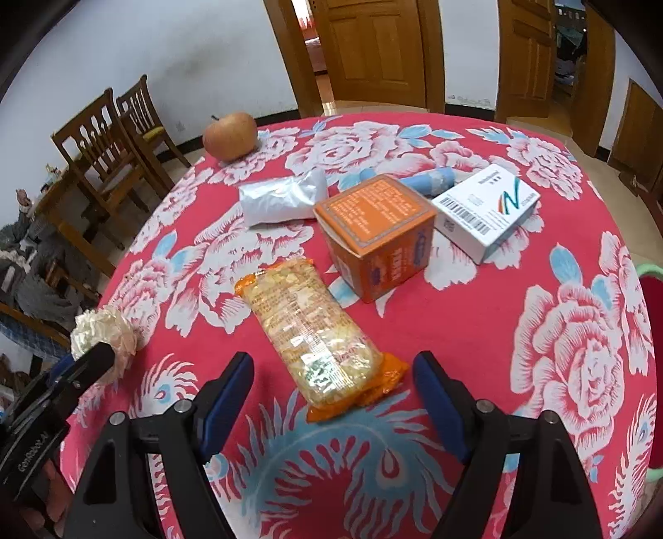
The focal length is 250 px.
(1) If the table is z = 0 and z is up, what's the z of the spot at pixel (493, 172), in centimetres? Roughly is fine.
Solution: Around 2 centimeters.
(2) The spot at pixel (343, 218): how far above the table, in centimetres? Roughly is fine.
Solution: Around 4 centimeters.
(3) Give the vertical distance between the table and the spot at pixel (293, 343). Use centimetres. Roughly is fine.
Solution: Around 2 centimeters.
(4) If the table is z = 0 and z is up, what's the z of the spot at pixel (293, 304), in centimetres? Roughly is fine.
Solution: Around 2 centimeters.
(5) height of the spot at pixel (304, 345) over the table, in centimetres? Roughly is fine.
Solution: Around 2 centimeters.
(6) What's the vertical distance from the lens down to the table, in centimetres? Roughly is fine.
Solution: Around 13 centimeters.
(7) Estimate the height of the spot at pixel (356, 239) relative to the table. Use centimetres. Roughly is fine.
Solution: Around 4 centimeters.
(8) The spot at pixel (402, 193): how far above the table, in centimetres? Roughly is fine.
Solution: Around 4 centimeters.
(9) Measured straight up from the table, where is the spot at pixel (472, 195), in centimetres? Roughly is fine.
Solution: Around 2 centimeters.
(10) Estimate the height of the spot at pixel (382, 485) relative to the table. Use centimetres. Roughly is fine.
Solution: Around 0 centimeters.
